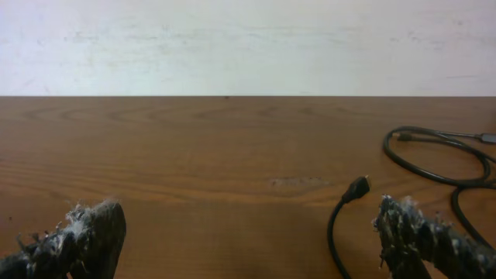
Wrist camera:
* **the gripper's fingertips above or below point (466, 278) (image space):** Above
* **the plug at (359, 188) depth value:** 32.7 centimeters
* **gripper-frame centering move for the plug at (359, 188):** Right by 14.7 centimeters, then down by 12.4 centimeters
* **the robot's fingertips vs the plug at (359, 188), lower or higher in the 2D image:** Lower
